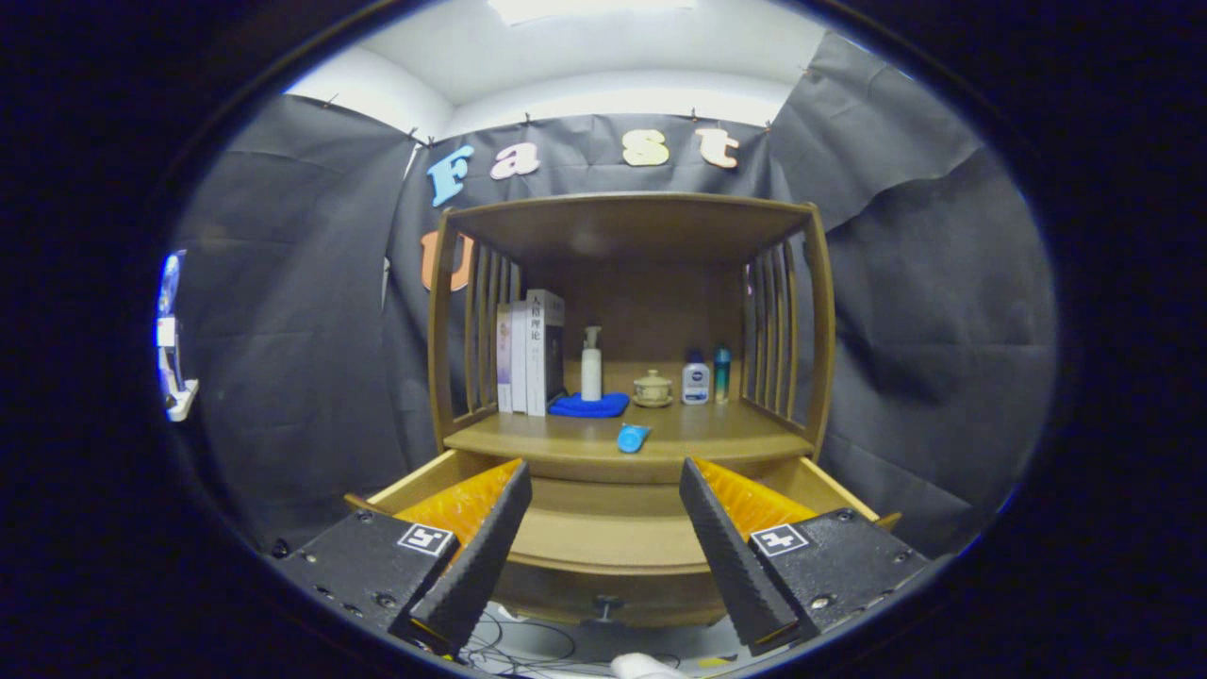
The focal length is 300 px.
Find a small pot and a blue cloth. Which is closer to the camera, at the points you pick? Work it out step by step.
Small pot: pixel (652, 388), depth: about 62.5 cm
Blue cloth: pixel (568, 406), depth: about 56.5 cm
Comparison: 56.5 < 62.5
Closer: blue cloth
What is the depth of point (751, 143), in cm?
90.6
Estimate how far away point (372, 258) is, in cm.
84.1
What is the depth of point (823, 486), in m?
0.244
